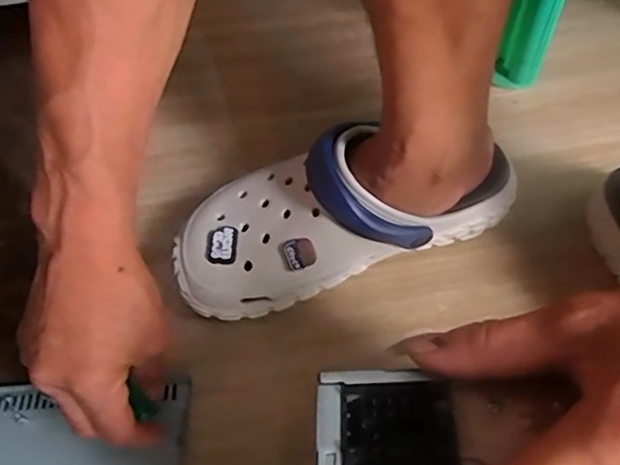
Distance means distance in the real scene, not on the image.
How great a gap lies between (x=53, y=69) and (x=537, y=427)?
28.9 cm

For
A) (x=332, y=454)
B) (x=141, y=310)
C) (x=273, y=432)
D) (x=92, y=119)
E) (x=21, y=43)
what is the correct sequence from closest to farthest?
(x=332, y=454) < (x=92, y=119) < (x=141, y=310) < (x=273, y=432) < (x=21, y=43)

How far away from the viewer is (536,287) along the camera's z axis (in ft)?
1.44

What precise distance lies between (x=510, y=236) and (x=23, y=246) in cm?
40.9

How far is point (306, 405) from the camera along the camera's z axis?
0.41 m

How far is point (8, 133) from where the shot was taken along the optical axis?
1.914ft

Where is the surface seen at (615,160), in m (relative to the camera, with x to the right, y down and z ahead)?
(0.284, -0.067, 0.515)

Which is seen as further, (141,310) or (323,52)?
(323,52)

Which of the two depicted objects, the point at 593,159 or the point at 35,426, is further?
the point at 593,159

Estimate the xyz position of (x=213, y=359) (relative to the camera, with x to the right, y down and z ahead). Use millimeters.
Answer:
(-71, 97, 443)

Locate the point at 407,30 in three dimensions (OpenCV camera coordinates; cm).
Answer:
(5.1, -10.3, 30.1)

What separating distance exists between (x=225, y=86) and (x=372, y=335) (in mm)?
337

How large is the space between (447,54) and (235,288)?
0.21 metres

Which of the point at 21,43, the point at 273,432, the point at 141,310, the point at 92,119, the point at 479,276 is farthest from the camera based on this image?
the point at 21,43

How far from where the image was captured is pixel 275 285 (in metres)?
0.42

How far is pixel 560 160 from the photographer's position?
519 mm

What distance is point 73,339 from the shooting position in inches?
13.38

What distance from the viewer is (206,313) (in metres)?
0.43

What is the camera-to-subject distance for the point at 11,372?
0.45 m

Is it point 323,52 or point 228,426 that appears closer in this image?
point 228,426

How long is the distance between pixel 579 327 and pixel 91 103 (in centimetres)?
26.3

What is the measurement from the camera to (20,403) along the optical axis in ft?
1.43

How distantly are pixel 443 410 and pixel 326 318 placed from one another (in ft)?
0.79
